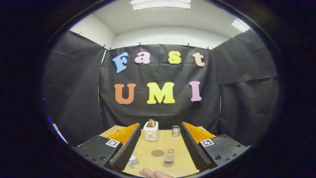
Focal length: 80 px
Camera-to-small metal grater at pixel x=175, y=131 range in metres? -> 0.705 meters
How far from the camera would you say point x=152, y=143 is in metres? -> 0.568 meters
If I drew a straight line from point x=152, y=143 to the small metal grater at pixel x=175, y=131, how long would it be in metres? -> 0.272 meters
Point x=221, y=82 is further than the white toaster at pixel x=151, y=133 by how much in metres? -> 0.367 meters
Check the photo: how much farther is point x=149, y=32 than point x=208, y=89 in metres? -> 0.234 meters
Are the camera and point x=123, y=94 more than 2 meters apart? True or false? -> false
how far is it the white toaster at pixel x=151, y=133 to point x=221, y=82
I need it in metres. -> 1.185 meters
